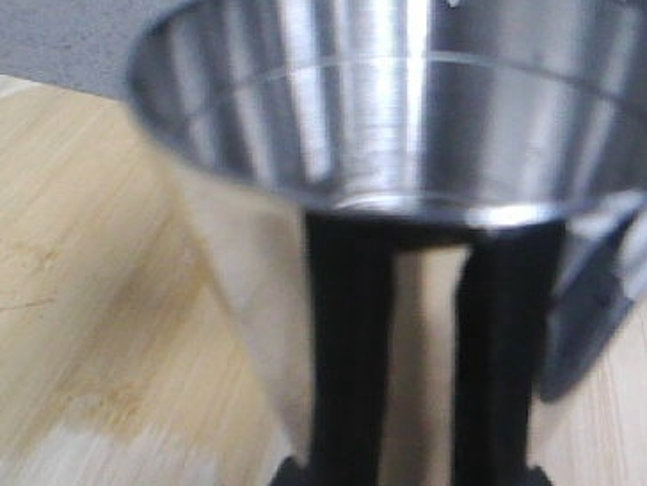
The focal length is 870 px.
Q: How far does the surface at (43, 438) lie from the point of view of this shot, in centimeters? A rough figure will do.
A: 21 centimeters from the camera.
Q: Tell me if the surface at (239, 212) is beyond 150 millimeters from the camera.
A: No
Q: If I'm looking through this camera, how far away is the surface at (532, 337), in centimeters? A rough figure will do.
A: The surface at (532, 337) sits about 7 centimeters away.
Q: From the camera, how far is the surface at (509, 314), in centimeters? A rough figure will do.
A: Estimated at 7 centimeters.
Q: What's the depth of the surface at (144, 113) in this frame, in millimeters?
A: The surface at (144, 113) sits about 91 millimeters away.
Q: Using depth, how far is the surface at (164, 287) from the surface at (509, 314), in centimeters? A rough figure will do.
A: Looks like 20 centimeters.
